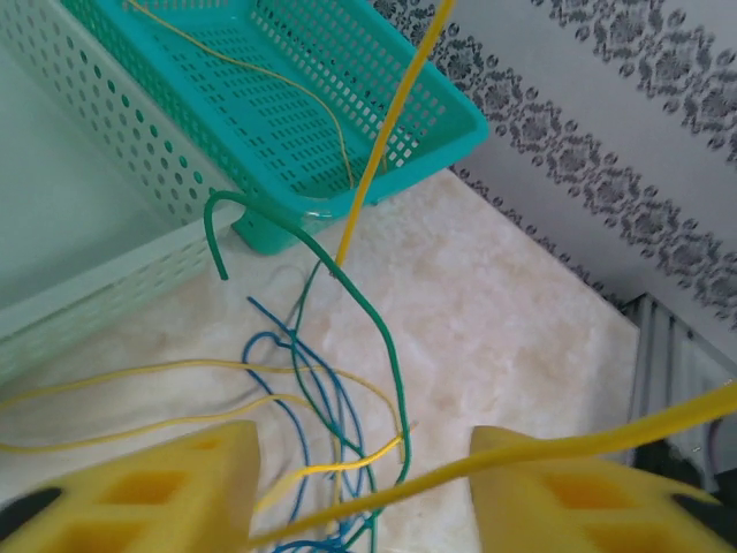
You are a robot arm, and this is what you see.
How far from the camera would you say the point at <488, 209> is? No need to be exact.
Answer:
0.54 m
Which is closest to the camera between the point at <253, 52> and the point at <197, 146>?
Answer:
the point at <197, 146>
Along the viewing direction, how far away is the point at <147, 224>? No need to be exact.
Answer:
0.33 m
